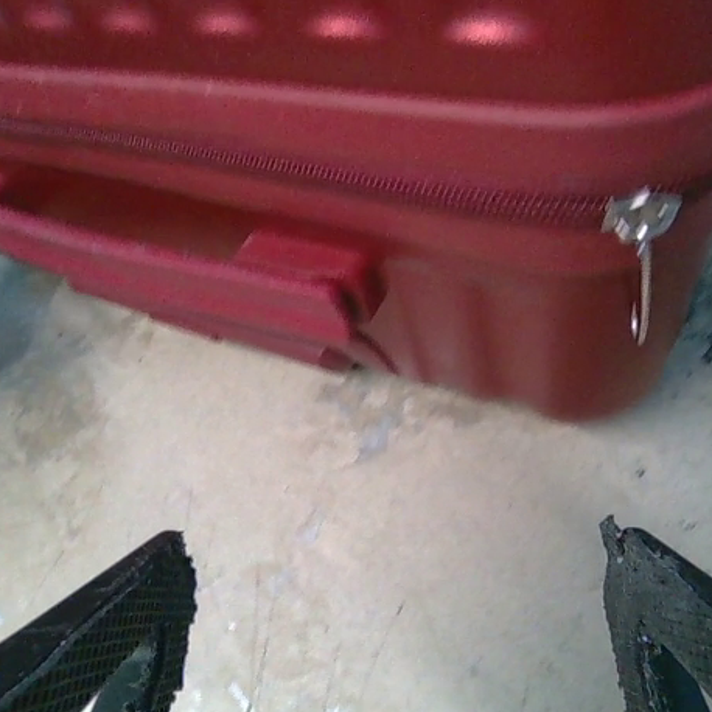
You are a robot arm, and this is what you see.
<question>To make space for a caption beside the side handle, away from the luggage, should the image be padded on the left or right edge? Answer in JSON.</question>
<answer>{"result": "left"}</answer>
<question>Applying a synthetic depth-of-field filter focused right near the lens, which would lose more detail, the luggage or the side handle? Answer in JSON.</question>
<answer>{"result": "the side handle"}</answer>
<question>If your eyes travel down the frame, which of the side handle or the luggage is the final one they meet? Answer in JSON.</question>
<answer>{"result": "the side handle"}</answer>
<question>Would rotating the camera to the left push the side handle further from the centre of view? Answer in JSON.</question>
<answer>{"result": "no"}</answer>
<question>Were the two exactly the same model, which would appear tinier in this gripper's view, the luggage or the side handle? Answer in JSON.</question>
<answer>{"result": "the side handle"}</answer>
